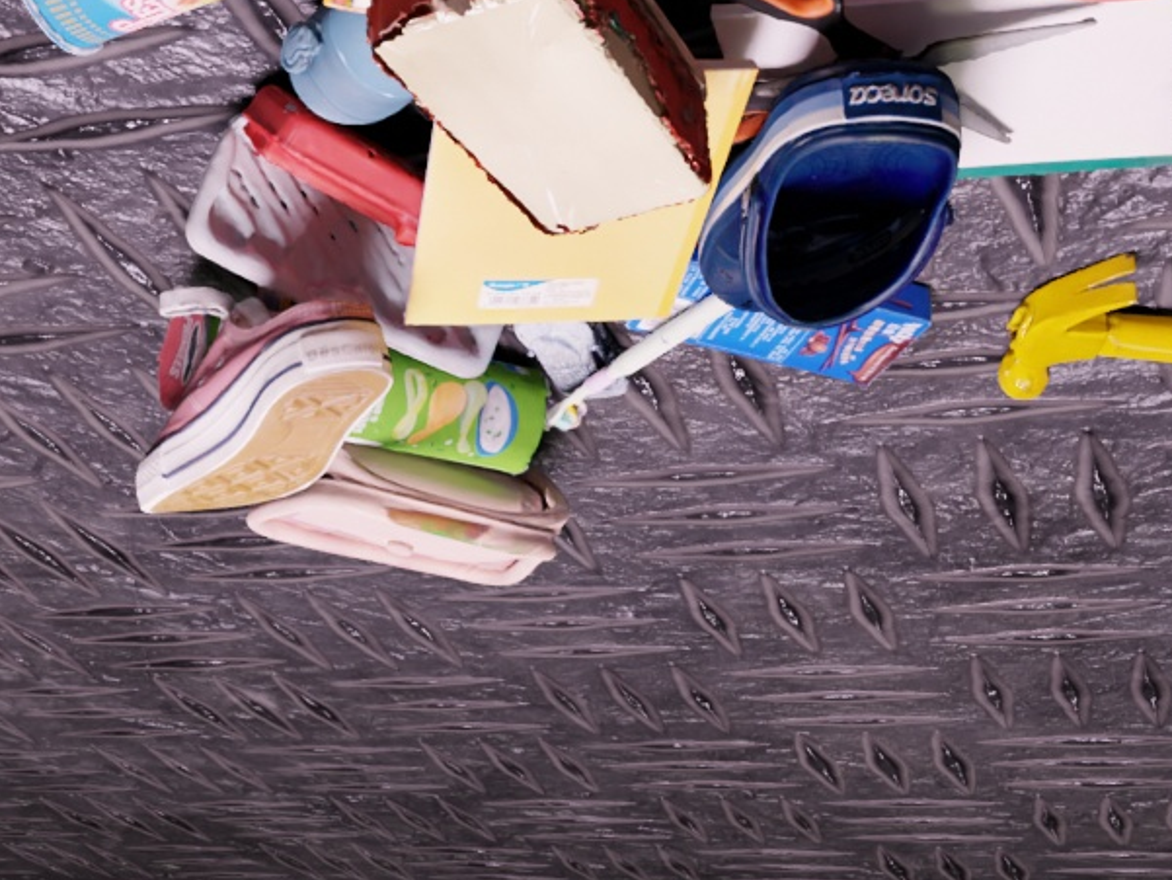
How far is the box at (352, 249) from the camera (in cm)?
95.0
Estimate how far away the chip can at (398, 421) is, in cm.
108.7
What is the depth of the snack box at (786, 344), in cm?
103.4
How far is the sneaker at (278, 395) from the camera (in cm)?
95.6
